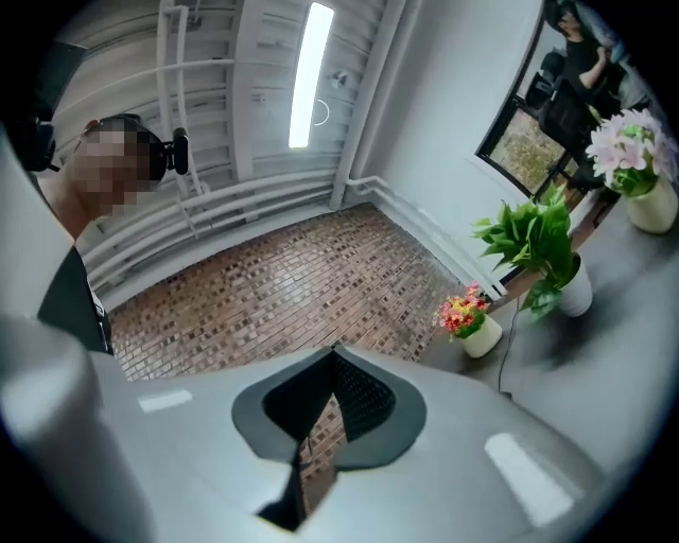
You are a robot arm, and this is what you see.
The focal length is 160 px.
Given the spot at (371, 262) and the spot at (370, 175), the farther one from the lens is the spot at (370, 175).
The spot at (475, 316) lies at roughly 0.35 m from the camera.
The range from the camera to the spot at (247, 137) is 1.09 m.
